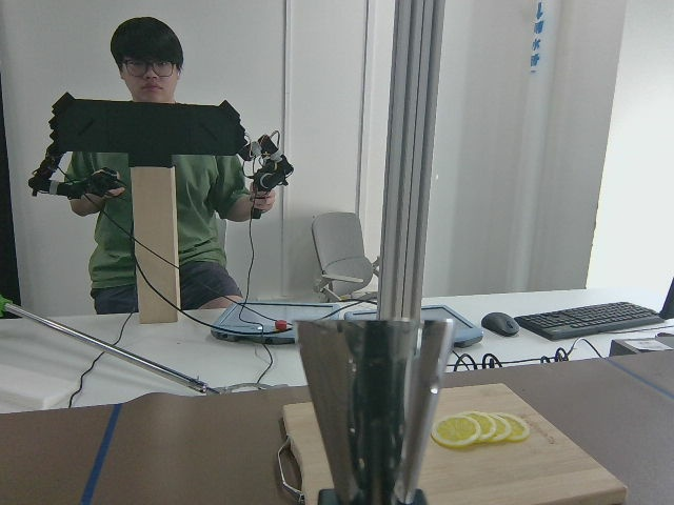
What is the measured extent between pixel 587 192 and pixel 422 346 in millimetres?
2580

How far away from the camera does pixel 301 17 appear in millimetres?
2435

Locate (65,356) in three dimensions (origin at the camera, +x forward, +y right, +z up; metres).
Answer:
(1.047, -0.582, -0.216)

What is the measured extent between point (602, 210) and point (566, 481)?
84.44 inches

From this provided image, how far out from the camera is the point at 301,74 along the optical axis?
2493 millimetres

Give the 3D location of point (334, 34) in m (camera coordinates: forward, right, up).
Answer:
(2.494, -0.016, 1.128)

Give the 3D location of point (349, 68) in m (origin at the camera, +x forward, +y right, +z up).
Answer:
(2.551, 0.061, 0.972)

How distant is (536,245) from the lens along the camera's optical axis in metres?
2.653

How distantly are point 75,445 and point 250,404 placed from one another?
0.214 meters

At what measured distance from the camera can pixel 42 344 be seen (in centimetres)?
109.9

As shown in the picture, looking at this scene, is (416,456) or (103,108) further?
(103,108)

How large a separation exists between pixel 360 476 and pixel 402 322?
1.32 inches

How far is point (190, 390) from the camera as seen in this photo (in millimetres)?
904

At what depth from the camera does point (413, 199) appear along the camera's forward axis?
68.4 centimetres

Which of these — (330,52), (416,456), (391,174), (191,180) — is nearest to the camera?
(416,456)

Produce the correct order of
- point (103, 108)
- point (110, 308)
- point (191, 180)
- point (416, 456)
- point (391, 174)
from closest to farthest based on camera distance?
point (416, 456) → point (391, 174) → point (103, 108) → point (110, 308) → point (191, 180)

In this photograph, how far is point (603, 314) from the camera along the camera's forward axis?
1374 mm

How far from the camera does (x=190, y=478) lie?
0.524m

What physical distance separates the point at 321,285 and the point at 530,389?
5.297ft

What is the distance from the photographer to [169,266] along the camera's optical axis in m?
1.228

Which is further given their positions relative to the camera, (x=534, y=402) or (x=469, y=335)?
(x=469, y=335)

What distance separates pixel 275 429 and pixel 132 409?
0.646ft

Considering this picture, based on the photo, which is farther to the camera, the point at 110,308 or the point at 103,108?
the point at 110,308
